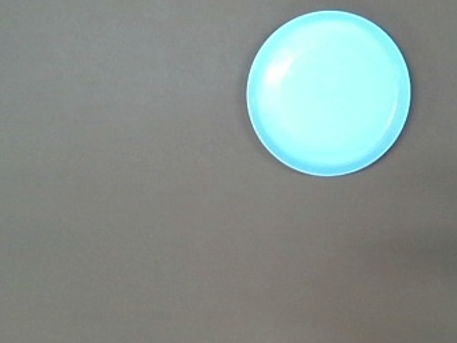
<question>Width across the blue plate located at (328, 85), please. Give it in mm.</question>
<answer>About 183mm.</answer>
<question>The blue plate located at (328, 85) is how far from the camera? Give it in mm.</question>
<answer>About 602mm.</answer>
